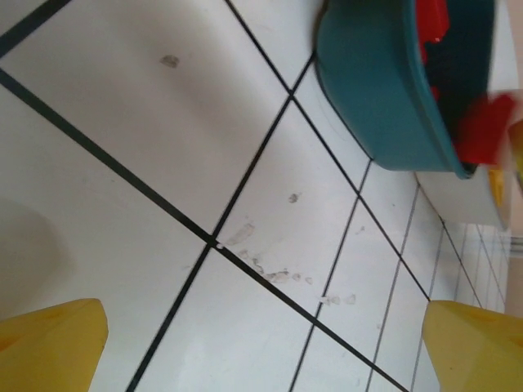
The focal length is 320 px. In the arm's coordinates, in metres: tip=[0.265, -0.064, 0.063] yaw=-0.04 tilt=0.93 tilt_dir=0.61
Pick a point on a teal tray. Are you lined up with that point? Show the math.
Teal tray: at (373, 75)
Where the gripper would land, going straight down: (164, 286)
Offset right in the picture: about 0.102 m
Offset up in the picture: about 0.107 m
Picture right, in the arm's axes = (cos(yaw), sin(yaw)) = (cos(-0.04), sin(-0.04)) = (0.999, -0.040)
Picture up, in the arm's axes = (-sin(yaw), cos(yaw)) = (0.040, 0.999)
Move = offset right * picture right + offset up * picture up = 0.102 * (0.999, -0.040) + 0.107 * (0.040, 0.999) = (0.106, 0.103) m
Target = tip + move = (0.265, -0.064) + (0.106, 0.103) = (0.371, 0.039) m
Length of the move = sqrt(0.106^2 + 0.103^2) = 0.148 m
Lined up (within 0.02 m)? 0.148 >= 0.02, so no
